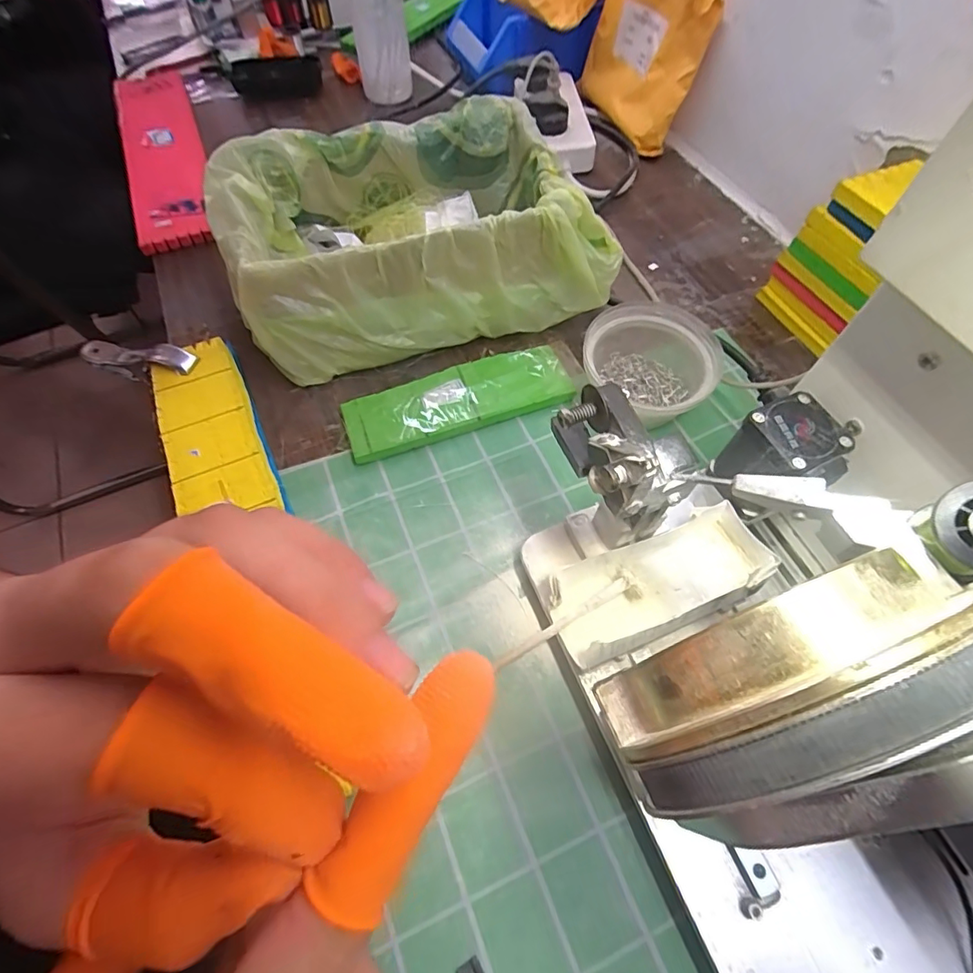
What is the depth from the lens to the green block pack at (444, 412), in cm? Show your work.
Edges: (345, 435), (564, 367)
Physical span across the view: about 18.0 cm
Span in the image = sqrt((564 - 345)^2 + (435 - 367)^2) = 229 px
Focal length: about 490 px
Depth = focal length * physical span / span in the image = 490 * 18.0 / 229 = 38.5 cm
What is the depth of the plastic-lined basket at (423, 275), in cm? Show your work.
Edges: (230, 288), (590, 202)
Physical span across the view: about 30.9 cm
Span in the image = sqrt((590 - 230)^2 + (288 - 202)^2) = 370 px
Depth = focal length * physical span / span in the image = 490 * 30.9 / 370 = 40.9 cm
